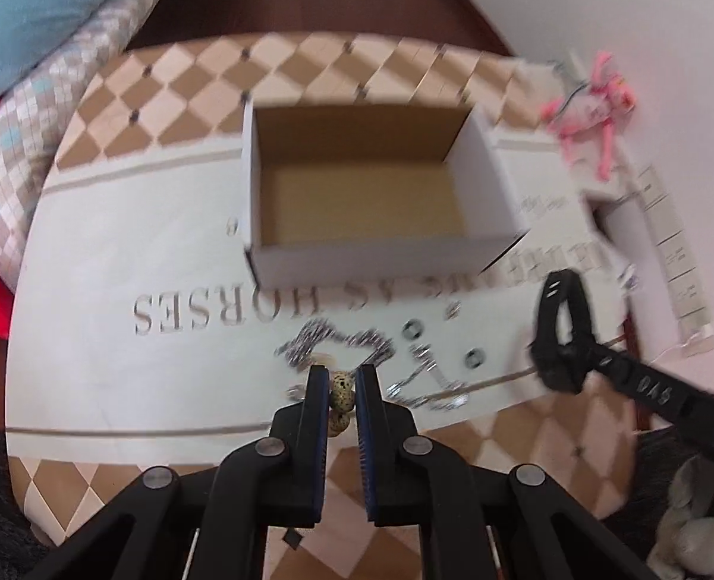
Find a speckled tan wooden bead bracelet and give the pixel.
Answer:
[341,395]

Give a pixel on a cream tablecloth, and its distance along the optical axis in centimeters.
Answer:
(111,352), 22.5 centimeters

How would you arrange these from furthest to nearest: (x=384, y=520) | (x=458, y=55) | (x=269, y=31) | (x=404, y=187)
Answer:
(x=269, y=31)
(x=458, y=55)
(x=404, y=187)
(x=384, y=520)

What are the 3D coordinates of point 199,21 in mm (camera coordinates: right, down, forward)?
(-578, -1005, 998)

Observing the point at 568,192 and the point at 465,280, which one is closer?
the point at 465,280

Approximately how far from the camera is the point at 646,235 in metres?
0.672

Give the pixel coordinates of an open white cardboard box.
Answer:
[373,248]

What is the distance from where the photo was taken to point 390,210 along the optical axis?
29.6cm

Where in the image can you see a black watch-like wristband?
(566, 328)

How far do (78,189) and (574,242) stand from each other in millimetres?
489

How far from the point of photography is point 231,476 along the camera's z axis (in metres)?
0.062

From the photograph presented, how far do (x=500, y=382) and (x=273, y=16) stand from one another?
1397 mm

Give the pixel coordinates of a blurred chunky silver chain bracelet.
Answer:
[315, 340]

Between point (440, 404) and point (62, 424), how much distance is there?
0.291 m

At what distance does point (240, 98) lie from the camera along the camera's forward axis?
31.9 cm

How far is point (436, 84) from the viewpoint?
0.365 m

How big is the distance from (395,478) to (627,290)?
84.4 centimetres

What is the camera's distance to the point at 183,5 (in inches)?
40.82

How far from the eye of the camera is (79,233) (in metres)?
0.249

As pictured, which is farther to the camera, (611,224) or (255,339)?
(611,224)

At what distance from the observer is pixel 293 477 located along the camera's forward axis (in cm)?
6.8

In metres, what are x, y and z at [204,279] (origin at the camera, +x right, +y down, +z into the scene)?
(-0.114, -0.008, 0.255)

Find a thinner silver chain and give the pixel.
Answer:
(426,388)
